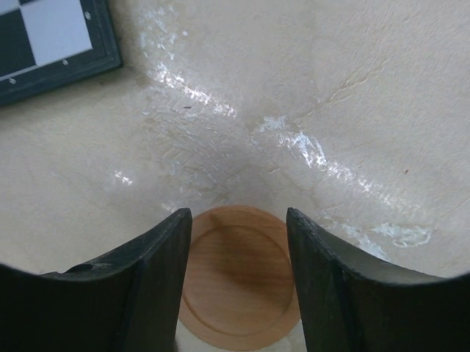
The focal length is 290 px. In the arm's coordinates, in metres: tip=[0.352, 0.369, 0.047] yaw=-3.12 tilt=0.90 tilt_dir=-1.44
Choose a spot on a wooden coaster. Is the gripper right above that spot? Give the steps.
Wooden coaster: pixel (240, 306)
Spot straight below the gripper: (244, 210)
Error right in the image ≈ -0.002 m
Error up in the image ≈ -0.059 m
Image right, in the arm's axes = (cos(yaw), sin(yaw)) = (cos(-3.12), sin(-3.12)) = (-1.000, -0.022)
Image up, in the arm's axes = (-sin(yaw), cos(yaw)) = (0.022, -1.000)
Move = error right × image right + error up × image up = -0.002 × (-1.000, -0.022) + (-0.059) × (0.022, -1.000) = (0.001, 0.059) m
New position = tip + move = (0.352, 0.369) + (0.001, 0.059) = (0.353, 0.428) m
Length of the move = √(0.001² + 0.059²) = 0.059 m
Lined up (within 0.02 m)? 0.059 ≥ 0.02, so no
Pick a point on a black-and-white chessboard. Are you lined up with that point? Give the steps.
Black-and-white chessboard: pixel (57, 43)
Spot straight below the gripper: (244, 210)
Error right in the image ≈ -0.105 m
Error up in the image ≈ 0.097 m
Image right, in the arm's axes = (cos(yaw), sin(yaw)) = (cos(-3.12), sin(-3.12)) = (-1.000, -0.022)
Image up, in the arm's axes = (-sin(yaw), cos(yaw)) = (0.022, -1.000)
Move = error right × image right + error up × image up = -0.105 × (-1.000, -0.022) + 0.097 × (0.022, -1.000) = (0.107, -0.095) m
New position = tip + move = (0.352, 0.369) + (0.107, -0.095) = (0.459, 0.274) m
Length of the move = √(0.107² + (-0.095)²) = 0.143 m
Lined up (within 0.02 m)? 0.143 ≥ 0.02, so no
